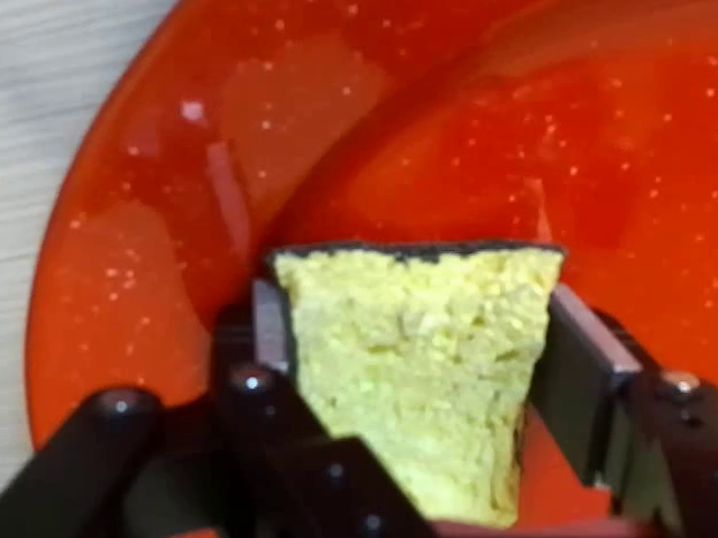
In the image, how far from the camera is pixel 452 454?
161 millimetres

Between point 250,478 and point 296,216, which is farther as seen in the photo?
point 296,216

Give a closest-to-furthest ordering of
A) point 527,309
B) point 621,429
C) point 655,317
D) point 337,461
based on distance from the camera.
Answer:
point 337,461
point 621,429
point 527,309
point 655,317

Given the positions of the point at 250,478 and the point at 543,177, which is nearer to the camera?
the point at 250,478

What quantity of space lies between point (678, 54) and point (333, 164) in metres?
0.060

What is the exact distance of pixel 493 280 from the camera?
0.156 metres

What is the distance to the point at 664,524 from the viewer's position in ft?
0.336

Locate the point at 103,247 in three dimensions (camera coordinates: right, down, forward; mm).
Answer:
(-48, -4, 156)

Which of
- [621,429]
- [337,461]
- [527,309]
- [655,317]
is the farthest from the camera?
[655,317]

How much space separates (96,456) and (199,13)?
0.235ft

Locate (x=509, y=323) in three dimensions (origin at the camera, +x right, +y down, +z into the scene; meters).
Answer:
(0.027, 0.010, 0.158)

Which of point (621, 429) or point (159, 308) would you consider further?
point (159, 308)

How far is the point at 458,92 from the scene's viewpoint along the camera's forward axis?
0.149 m

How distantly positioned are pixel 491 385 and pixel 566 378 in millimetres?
13

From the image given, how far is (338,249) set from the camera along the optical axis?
0.504 feet

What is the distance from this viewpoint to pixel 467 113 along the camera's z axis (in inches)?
5.96

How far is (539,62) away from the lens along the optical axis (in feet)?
0.483

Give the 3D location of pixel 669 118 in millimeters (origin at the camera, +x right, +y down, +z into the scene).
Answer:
(53, -26, 155)

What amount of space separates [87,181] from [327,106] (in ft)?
0.149

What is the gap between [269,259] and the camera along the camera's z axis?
0.155 metres

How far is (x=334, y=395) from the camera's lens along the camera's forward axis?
0.511ft

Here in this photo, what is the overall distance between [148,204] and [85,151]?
1.5cm
